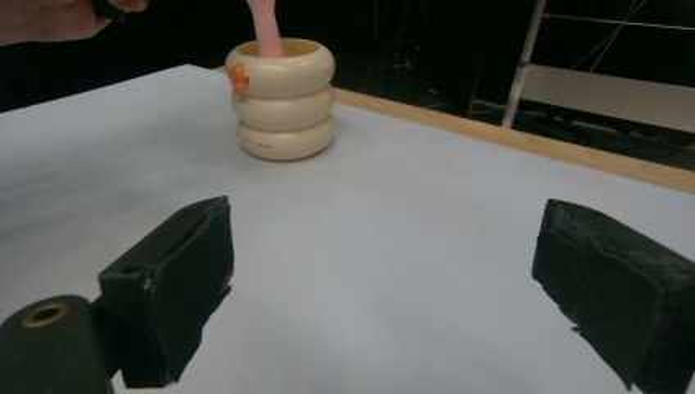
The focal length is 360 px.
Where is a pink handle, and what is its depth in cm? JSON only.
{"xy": [264, 38], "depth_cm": 31.5}
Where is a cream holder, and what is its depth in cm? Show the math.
Location: (282, 99)
Edges: (231, 100), (333, 100)
Apparent span = 333 - 231 = 102 px
Real span ≈ 9.6 cm
Depth = focal length × real span / apparent span = 360 × 9.6 / 102 = 33.9 cm
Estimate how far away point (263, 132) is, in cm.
33.7
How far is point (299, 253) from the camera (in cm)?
25.3
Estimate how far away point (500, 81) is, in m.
1.63
